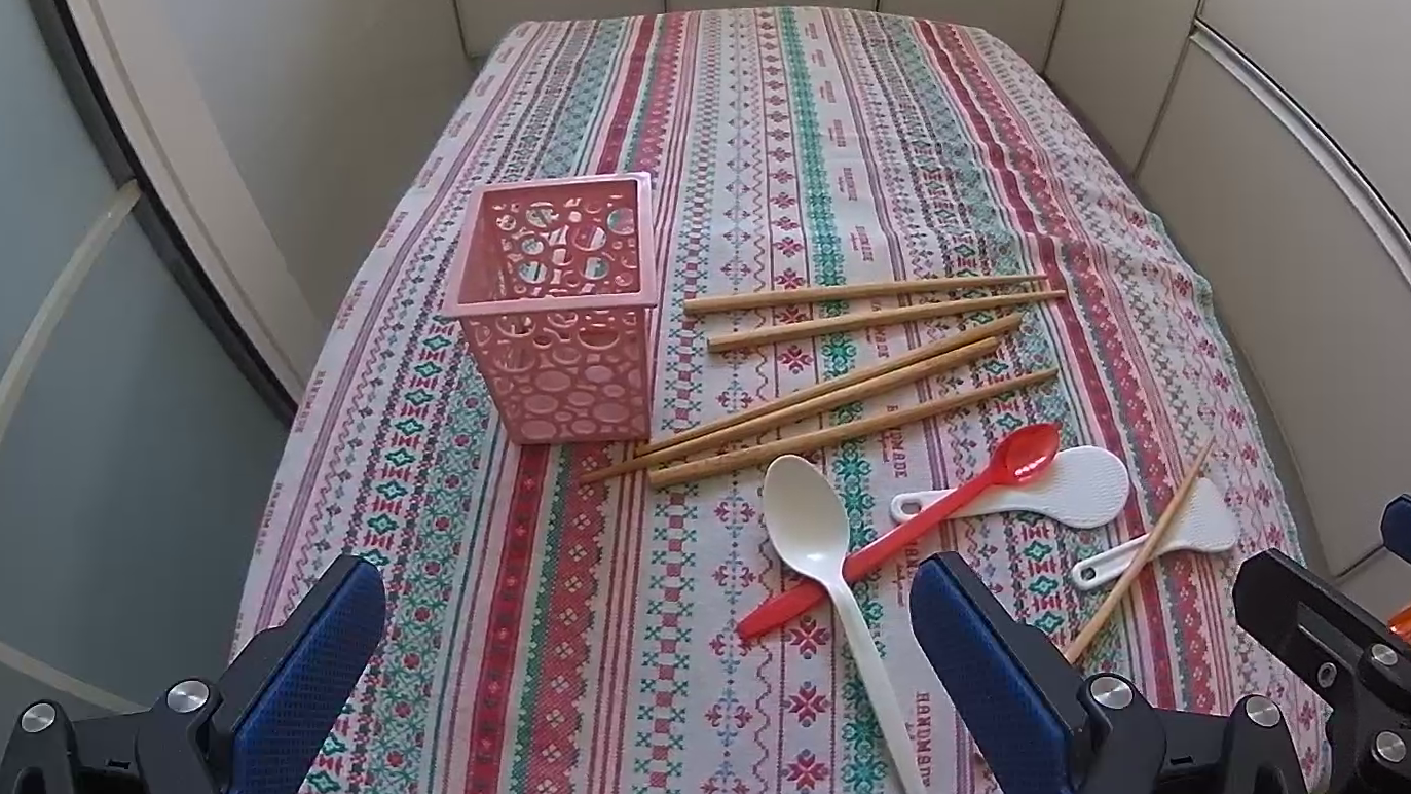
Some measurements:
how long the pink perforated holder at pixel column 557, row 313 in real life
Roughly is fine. 12 cm end to end.
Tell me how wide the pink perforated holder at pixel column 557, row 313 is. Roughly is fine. My estimate is 7 cm.
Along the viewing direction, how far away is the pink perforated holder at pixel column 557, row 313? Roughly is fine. It's roughly 23 cm from the lens.
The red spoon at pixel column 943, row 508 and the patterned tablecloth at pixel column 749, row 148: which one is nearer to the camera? The red spoon, it seems.
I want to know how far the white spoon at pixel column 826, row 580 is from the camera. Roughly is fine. I'd say 25 cm.
